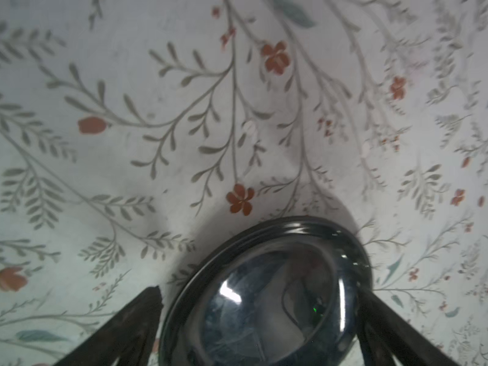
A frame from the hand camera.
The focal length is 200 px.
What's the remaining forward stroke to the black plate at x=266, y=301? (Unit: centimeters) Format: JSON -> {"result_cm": 2.9}
